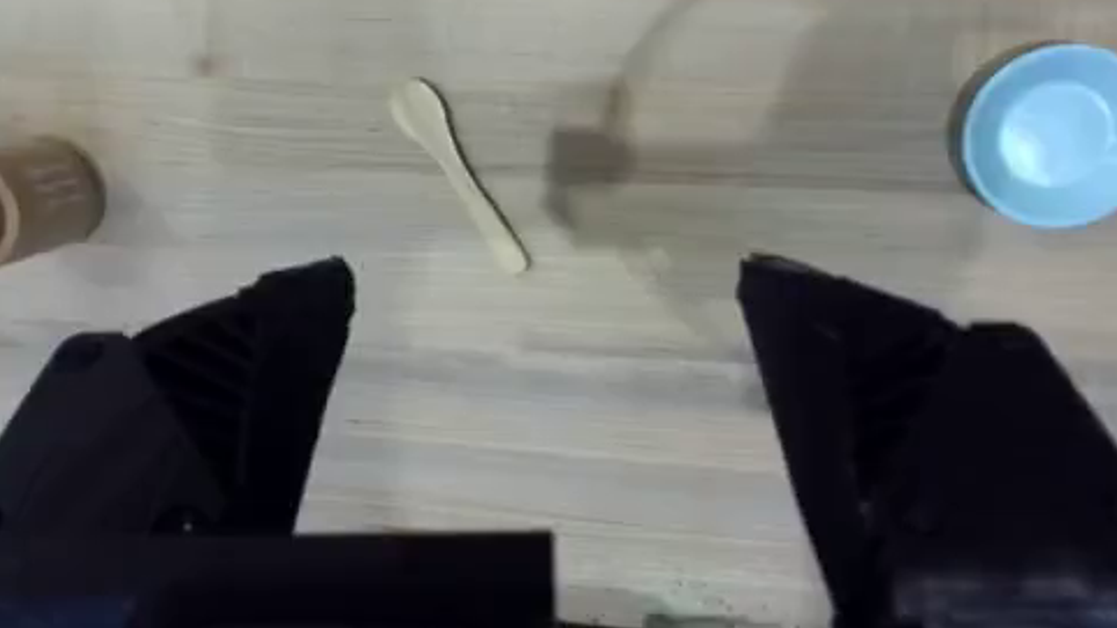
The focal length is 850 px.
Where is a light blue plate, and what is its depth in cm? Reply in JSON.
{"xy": [1057, 135], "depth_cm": 37.1}
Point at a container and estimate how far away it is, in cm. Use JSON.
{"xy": [5, 202], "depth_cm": 40.4}
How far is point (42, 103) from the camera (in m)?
0.454
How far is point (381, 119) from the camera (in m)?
0.425
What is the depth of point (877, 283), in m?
0.402
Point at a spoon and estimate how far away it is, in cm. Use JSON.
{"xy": [457, 172], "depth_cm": 41.9}
